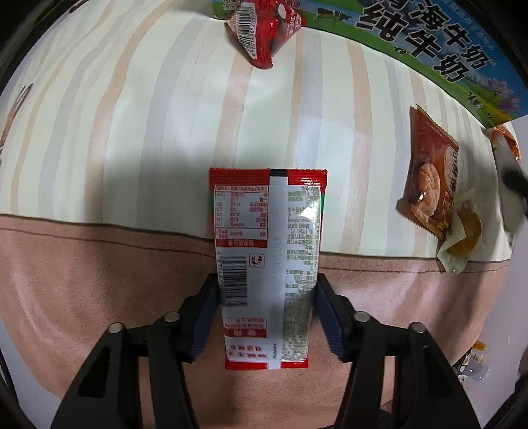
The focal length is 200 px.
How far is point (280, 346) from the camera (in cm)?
10.6
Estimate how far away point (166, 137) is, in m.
0.093
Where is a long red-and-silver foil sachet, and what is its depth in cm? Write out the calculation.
Position in the image: (267, 264)
Endpoints: (216, 269), (317, 269)
Span in pixels = 317 - 216 = 101 px
True span ≈ 5.2 cm
Distance = focal length · true span / span in pixels = 200 · 5.2 / 101 = 10.3 cm
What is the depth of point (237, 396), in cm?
11.5
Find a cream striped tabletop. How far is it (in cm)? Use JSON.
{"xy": [138, 109], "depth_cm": 8.8}
